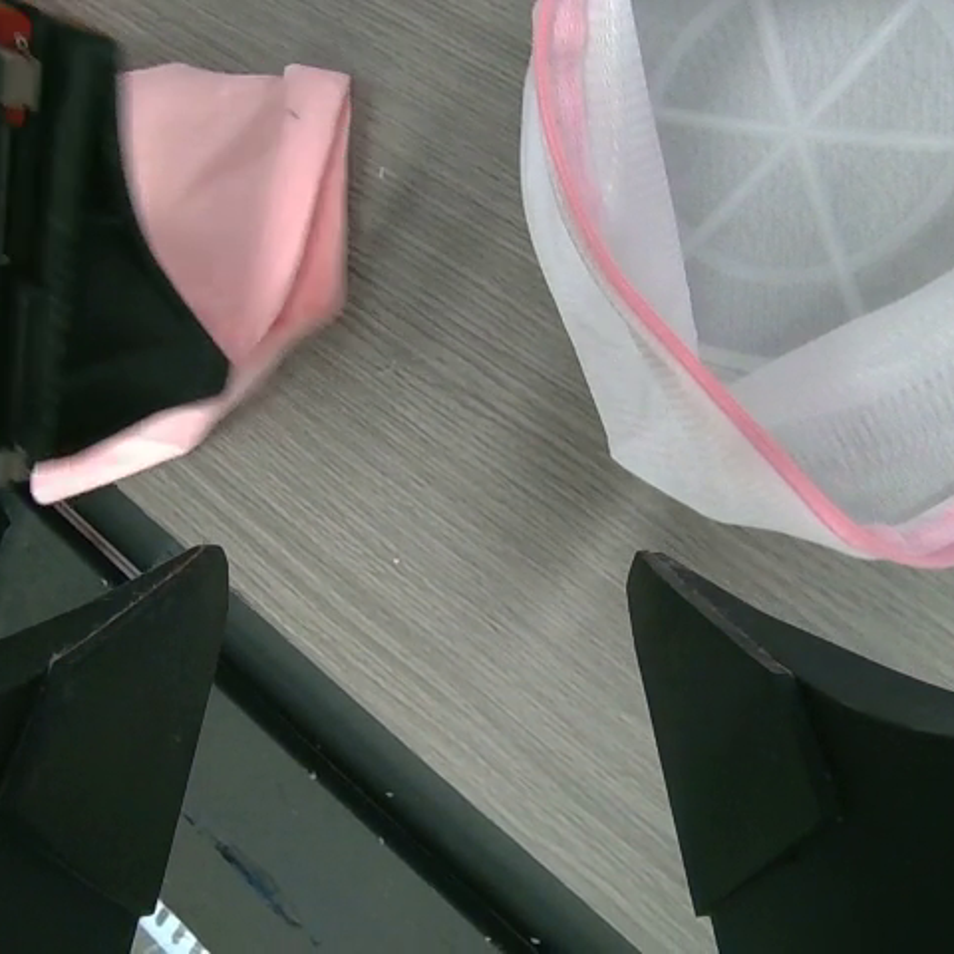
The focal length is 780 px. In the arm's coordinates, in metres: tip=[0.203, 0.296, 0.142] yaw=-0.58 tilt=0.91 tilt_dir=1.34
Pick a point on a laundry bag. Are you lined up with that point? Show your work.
Laundry bag: pixel (833, 299)
Going straight down, the gripper lands at: (579, 515)
Offset right in the picture ≈ 0.076 m
Offset up in the picture ≈ 0.068 m
Picture right, in the arm's axes = (cos(yaw), sin(yaw)) = (cos(-0.58), sin(-0.58)) = (0.836, -0.548)
Picture up, in the arm's axes = (-sin(yaw), cos(yaw)) = (0.548, 0.836)
Move = offset right · picture right + offset up · picture up = 0.076 · (0.836, -0.548) + 0.068 · (0.548, 0.836) = (0.101, 0.015) m
Goal = tip + move = (0.203, 0.296) + (0.101, 0.015) = (0.304, 0.311) m
Distance to move = √(0.101² + 0.015²) = 0.102 m
Lined up (within 0.02 m)? 0.102 ≥ 0.02, so no
